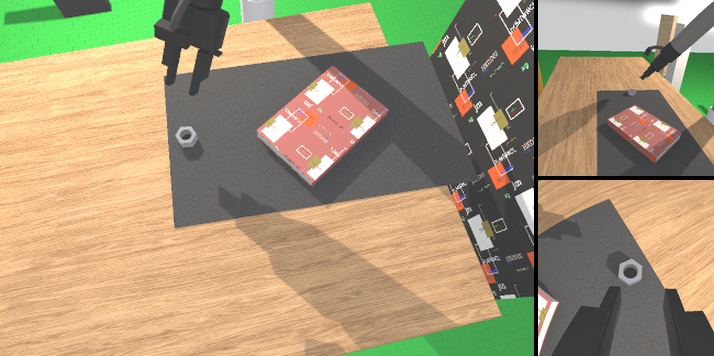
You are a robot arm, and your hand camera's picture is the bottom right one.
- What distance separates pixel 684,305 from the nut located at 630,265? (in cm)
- Around 12.7 cm
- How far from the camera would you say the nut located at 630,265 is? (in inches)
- Around 9.1 in
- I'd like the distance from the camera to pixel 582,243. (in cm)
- Around 25.9 cm
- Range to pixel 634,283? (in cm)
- Around 23.2 cm
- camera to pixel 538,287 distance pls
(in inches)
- Around 9.1 in
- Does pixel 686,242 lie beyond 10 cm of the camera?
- Yes
